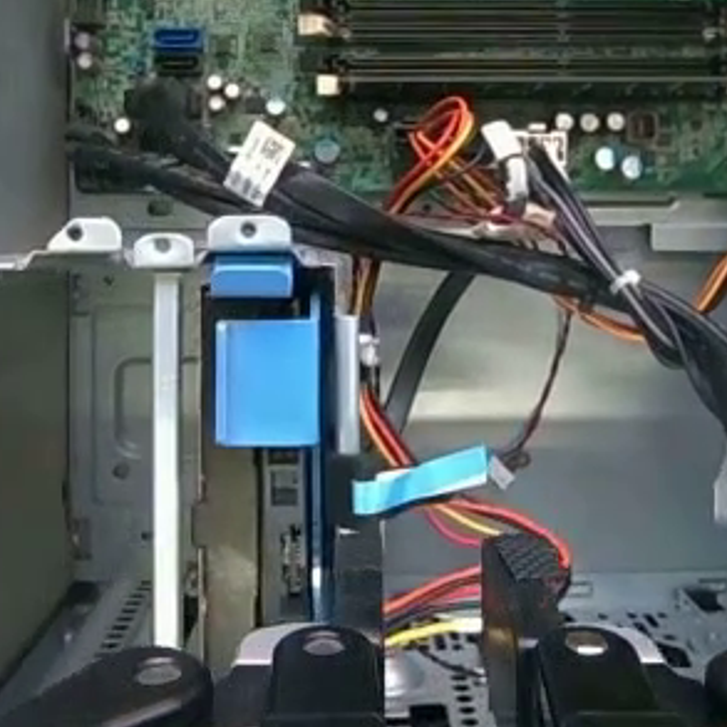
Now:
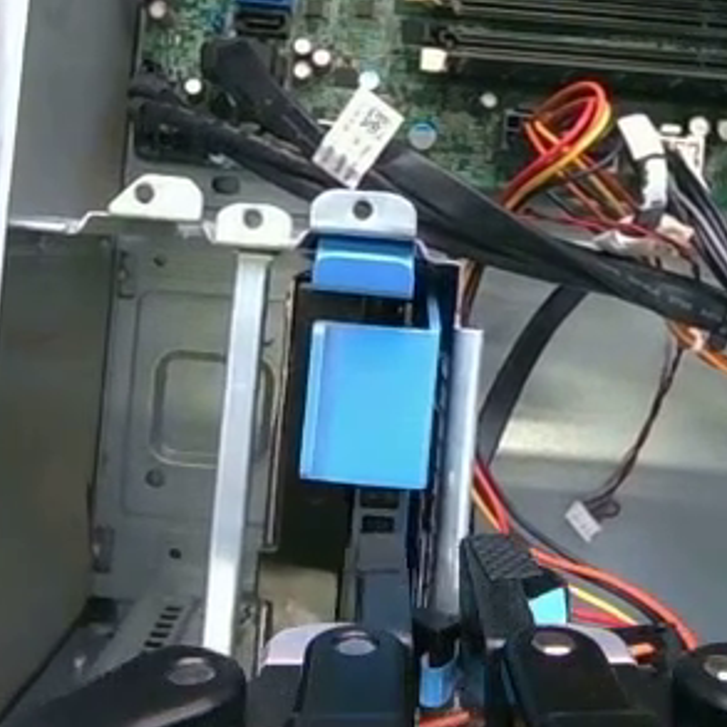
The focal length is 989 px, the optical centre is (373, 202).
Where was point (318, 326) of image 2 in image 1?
[221, 324]
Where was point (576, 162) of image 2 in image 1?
[451, 164]
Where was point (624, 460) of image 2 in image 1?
[530, 416]
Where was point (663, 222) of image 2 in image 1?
[528, 209]
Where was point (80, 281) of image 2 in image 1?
[42, 303]
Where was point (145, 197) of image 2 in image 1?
[75, 235]
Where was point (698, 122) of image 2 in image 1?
[564, 118]
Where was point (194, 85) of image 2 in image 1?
[123, 124]
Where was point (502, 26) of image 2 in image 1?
[388, 48]
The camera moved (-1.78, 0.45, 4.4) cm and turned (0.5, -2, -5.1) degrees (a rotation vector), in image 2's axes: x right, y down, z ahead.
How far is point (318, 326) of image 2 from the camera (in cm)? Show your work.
Match in image 1: (221, 324)
Lens distortion: small
Corrected for the turn = (221, 324) rotated by (-0.5, 2, 5.1) degrees = (245, 320)
Shift in x = 245 - 318 = -73 px
Pixels from centre = 245 - 373 = -128 px
Depth = (focal length · move right - pixels from centre · move ahead) / shift = (989 · (-1.78) - (-128) · 4.4) / (-73) = (-1760.42 - (-563.2)) / (-73) = -1197.22 / (-73) = 16.4 cm
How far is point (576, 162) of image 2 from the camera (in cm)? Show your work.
Match in image 1: (451, 164)
Lens distortion: small
Corrected for the turn = (451, 164) rotated by (-0.5, 2, 5.1) degrees = (488, 181)
Shift in x = 488 - 576 = -88 px
Pixels from centre = 488 - 373 = 115 px
Depth = (focal length · move right - pixels from centre · move ahead) / shift = (989 · (-1.78) - 115 · 4.4) / (-88) = (-1760.42 - 506) / (-88) = -2266.42 / (-88) = 25.8 cm
